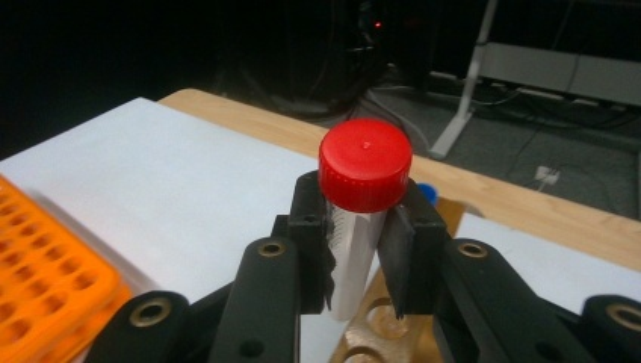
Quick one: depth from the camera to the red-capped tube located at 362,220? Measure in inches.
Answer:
The red-capped tube located at 362,220 sits about 2.9 inches away.
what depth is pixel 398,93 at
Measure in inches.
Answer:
The depth is 76.1 inches.
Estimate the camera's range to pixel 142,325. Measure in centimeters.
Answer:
Somewhere near 5.1 centimeters.
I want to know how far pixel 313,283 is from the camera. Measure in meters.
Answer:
I'd say 0.079 meters.
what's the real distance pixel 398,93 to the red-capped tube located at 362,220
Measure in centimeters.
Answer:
198.5 centimeters
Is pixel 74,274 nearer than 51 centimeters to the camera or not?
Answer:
yes
